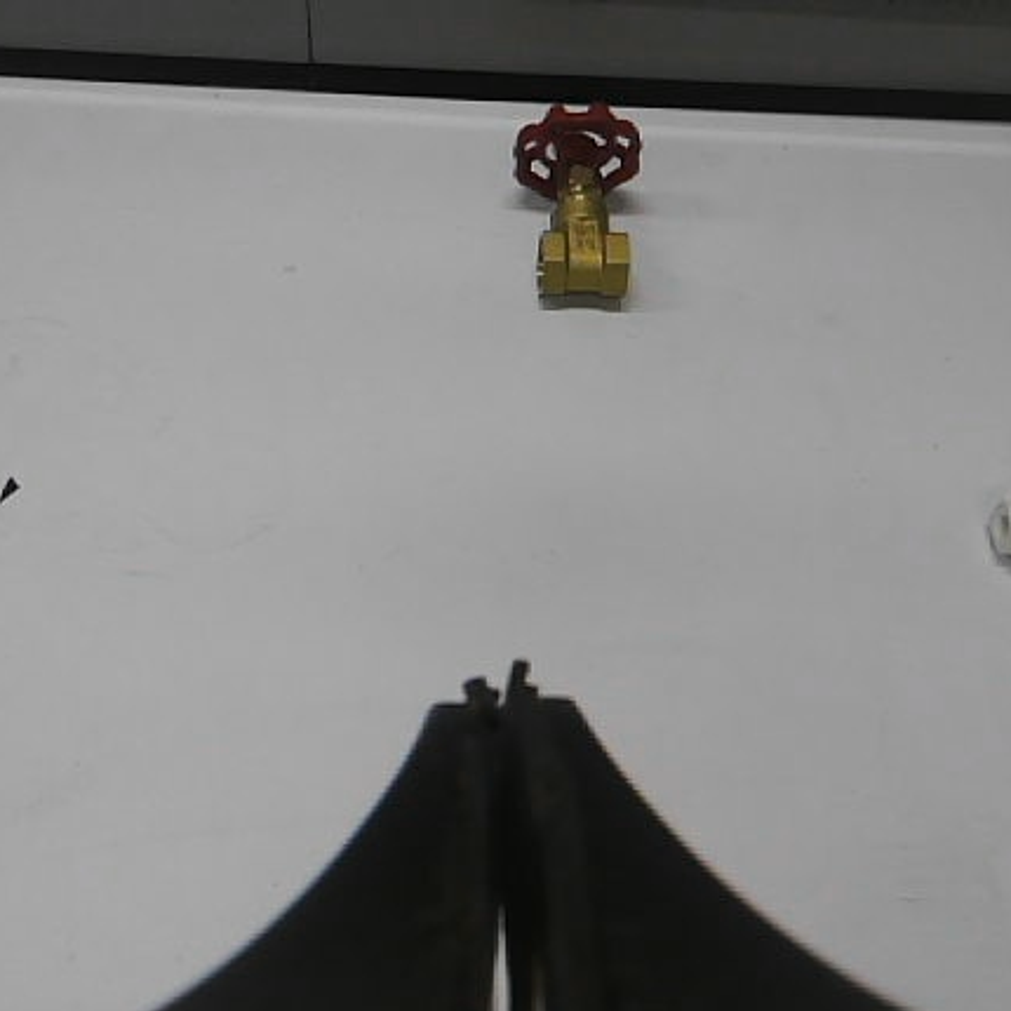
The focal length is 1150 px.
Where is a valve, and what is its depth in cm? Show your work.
Location: (574, 154)
Endpoints: (573, 293), (579, 110)
Span in pixels = √((579 − 573)² + (293 − 110)²) = 183 px
True span ≈ 7.3 cm
Distance from the camera = focal length × true span ÷ span in pixels = 1150 × 7.3 ÷ 183 = 45.9 cm
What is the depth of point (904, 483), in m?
0.410
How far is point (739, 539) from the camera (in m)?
0.392
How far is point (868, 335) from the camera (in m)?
0.454
